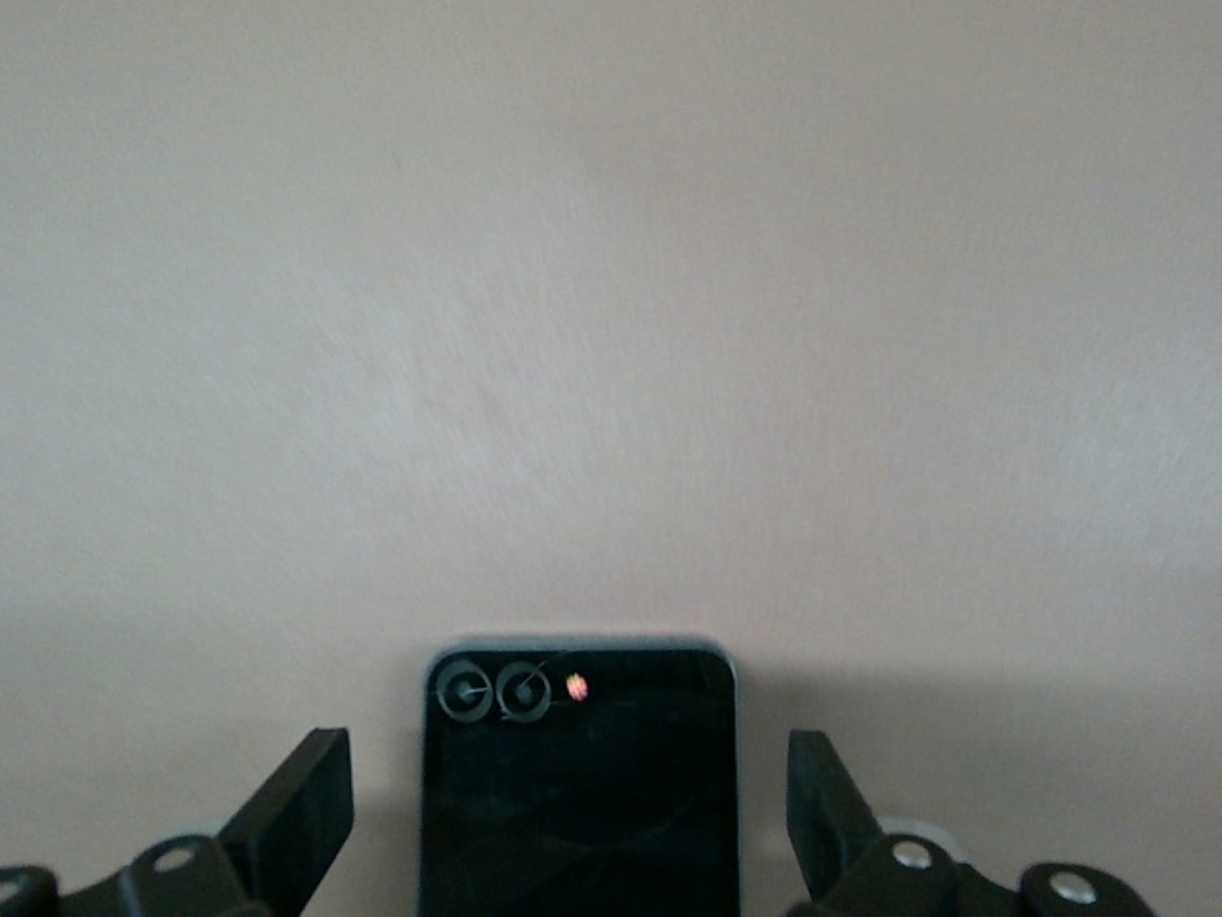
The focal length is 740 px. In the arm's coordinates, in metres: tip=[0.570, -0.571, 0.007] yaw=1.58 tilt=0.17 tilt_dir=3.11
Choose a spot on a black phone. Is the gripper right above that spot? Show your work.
Black phone: at (579, 797)
Going straight down, the gripper lands at: (571, 740)
Offset right in the image ≈ 0.002 m
Offset up in the image ≈ -0.012 m
Image right, in the arm's axes = (cos(yaw), sin(yaw)) = (cos(1.58), sin(1.58)) = (-0.009, 1.000)
Image up, in the arm's axes = (-sin(yaw), cos(yaw)) = (-1.000, -0.009)
Move = offset right · image right + offset up · image up = 0.002 · (-0.009, 1.000) + (-0.012) · (-1.000, -0.009) = (0.012, 0.002) m
Target = tip + move = (0.570, -0.571) + (0.012, 0.002) = (0.582, -0.569) m
Distance to move = √(0.012² + 0.002²) = 0.012 m
Lined up (within 0.02 m)? 0.012 < 0.02, so yes
